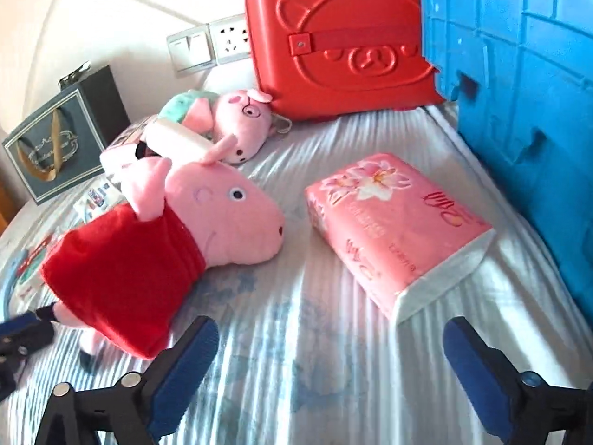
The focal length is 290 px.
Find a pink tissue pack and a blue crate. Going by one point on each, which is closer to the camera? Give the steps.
Pink tissue pack: pixel (402, 236), depth ≈ 17.2 cm
Blue crate: pixel (518, 39), depth ≈ 12.2 cm
Compare the depths: 12.2 < 17.2
Closer: blue crate
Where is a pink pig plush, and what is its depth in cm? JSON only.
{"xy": [242, 115], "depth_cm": 31.7}
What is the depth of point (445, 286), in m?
0.18
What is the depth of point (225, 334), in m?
0.19
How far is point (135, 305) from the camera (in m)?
0.15
